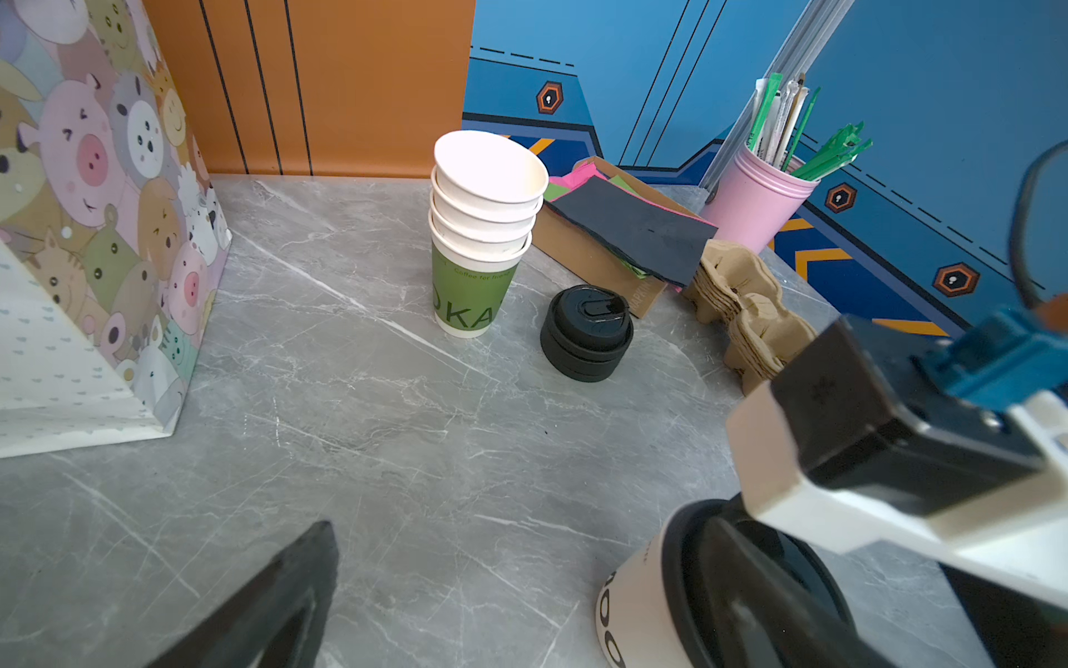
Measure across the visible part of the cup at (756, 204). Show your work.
Physical size ≈ 10.2 cm
Edge pixels: (719, 183), (786, 221)
Size in pixels = √((786 - 719)² + (221 - 183)²) = 77 px
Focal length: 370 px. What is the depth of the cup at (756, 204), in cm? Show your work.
Depth = focal length · physical size / size in pixels = 370 · 10.2 / 77 = 49.0 cm
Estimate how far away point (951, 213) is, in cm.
54.5
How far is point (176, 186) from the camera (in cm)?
27.6
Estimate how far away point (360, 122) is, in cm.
49.3
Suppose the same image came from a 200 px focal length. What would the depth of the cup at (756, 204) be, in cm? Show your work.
Depth = focal length · physical size / size in pixels = 200 · 10.2 / 77 = 26.5 cm
